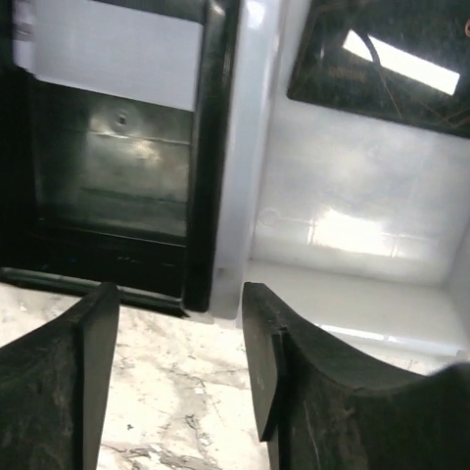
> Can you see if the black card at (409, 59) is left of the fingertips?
No.
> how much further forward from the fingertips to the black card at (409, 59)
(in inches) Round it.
3 inches.
